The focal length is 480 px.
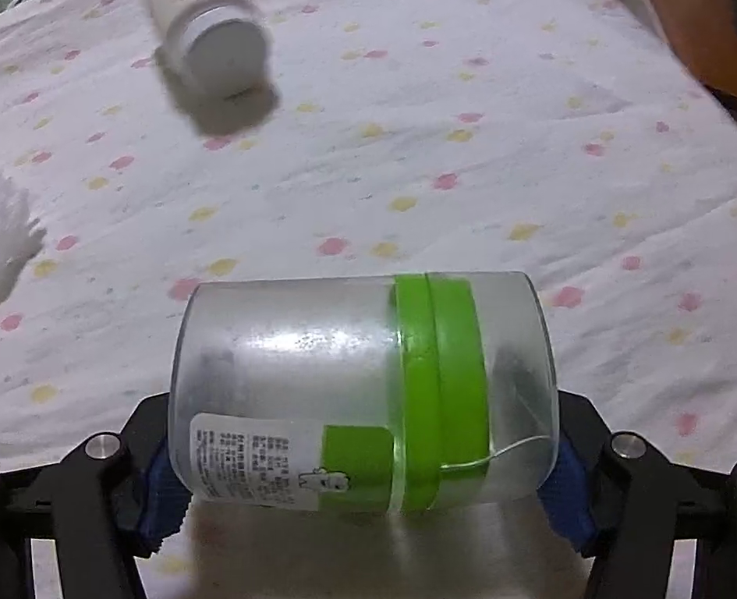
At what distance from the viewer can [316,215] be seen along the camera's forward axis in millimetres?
159

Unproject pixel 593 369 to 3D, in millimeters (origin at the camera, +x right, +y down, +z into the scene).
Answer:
(67, 23, 133)

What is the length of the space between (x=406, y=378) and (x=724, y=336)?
133 millimetres

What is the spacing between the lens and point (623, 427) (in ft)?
0.406

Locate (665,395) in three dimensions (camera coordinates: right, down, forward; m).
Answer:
(0.092, 0.033, 0.127)

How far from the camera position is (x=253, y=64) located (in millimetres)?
179

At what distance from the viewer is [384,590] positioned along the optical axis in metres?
0.106

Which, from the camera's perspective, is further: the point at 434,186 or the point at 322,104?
the point at 322,104

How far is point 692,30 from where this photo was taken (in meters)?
0.580

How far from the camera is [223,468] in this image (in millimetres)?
72

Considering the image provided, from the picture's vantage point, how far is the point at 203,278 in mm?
146

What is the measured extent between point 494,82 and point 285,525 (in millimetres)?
191

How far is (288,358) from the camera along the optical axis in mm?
77

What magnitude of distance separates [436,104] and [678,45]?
2.165ft

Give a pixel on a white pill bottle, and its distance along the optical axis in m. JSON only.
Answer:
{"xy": [211, 31], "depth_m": 0.159}

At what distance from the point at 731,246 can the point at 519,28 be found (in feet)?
0.513

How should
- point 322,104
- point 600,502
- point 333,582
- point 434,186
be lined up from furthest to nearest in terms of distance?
point 322,104 → point 434,186 → point 333,582 → point 600,502

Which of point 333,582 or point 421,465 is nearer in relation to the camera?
point 421,465

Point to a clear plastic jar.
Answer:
[363,394]
